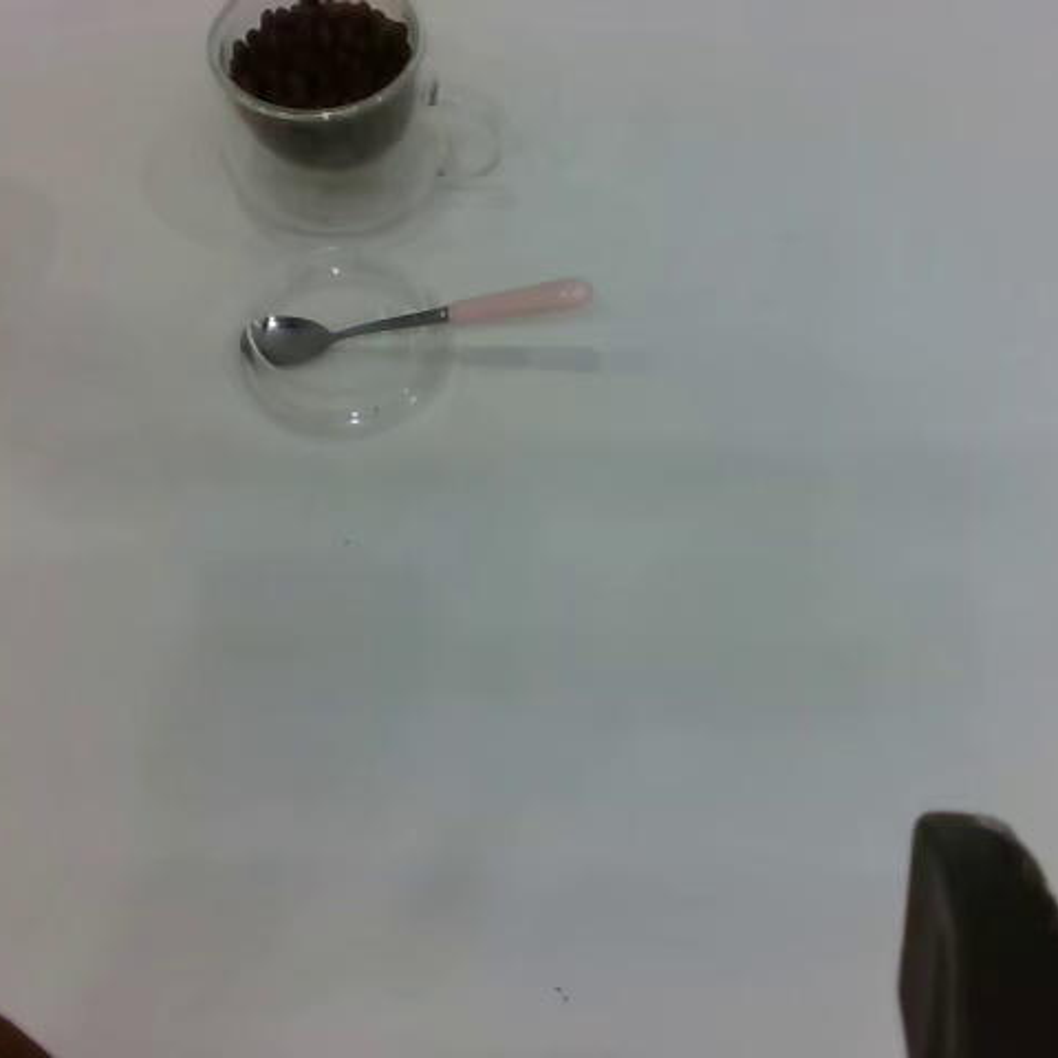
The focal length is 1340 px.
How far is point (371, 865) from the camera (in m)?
0.466
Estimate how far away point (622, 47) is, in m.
0.658
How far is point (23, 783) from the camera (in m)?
0.479
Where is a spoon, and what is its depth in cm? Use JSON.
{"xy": [289, 340], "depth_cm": 56.7}
